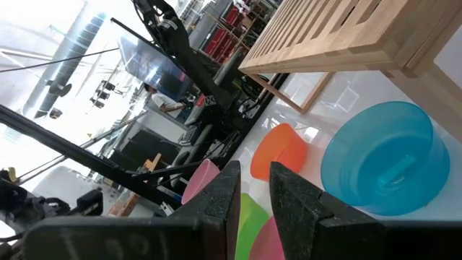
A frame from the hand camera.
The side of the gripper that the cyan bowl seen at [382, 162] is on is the right.
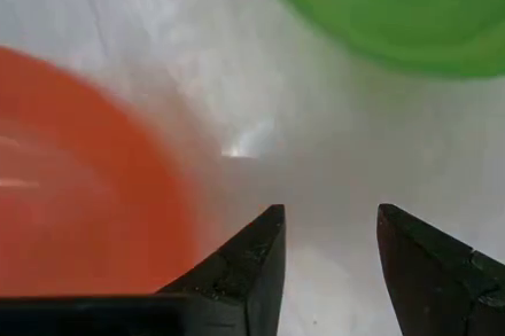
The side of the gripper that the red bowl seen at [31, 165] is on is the left.
